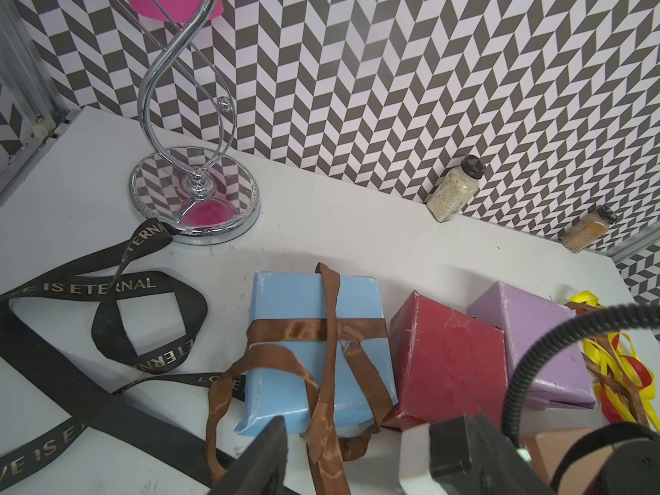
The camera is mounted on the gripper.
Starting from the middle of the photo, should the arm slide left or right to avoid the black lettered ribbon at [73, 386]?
Right

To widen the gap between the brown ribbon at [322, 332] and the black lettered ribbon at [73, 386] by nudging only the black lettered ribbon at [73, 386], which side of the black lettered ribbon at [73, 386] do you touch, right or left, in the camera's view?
Right

